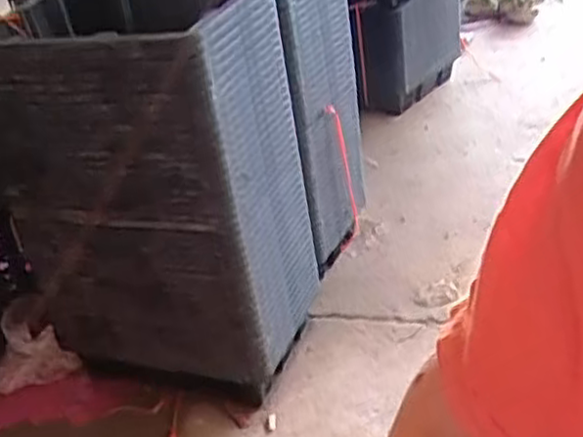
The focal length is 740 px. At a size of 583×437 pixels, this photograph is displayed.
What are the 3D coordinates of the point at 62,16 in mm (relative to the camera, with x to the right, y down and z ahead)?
(-360, -318, 1136)

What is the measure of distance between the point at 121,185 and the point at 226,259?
0.585 ft

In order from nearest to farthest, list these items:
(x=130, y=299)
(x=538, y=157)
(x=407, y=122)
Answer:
(x=538, y=157)
(x=130, y=299)
(x=407, y=122)

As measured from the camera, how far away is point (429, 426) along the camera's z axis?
1.250 feet

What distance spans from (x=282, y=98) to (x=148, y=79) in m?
0.273

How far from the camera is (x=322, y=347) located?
132.6cm

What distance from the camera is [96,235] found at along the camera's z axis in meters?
1.062

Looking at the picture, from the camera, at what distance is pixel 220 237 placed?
99.6 cm

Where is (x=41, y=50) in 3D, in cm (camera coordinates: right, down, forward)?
(-32.8, -22.1, 95.0)

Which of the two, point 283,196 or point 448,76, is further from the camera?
point 448,76

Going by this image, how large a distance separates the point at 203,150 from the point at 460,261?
73.7cm

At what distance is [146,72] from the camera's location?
89.2 cm

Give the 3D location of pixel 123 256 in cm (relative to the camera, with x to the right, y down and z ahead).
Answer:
(-24.7, 5.6, 107.7)

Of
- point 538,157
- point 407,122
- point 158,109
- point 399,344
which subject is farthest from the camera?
point 407,122

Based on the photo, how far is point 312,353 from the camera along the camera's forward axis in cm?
132.6

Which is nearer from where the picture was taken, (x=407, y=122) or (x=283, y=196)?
(x=283, y=196)

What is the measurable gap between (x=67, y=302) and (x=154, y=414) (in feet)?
0.739

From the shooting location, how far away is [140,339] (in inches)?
45.15

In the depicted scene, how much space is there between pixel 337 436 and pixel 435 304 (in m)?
0.344

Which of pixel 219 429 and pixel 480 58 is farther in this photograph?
pixel 480 58

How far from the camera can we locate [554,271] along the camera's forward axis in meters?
0.315

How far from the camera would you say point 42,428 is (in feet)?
3.820

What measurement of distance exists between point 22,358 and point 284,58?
2.270ft
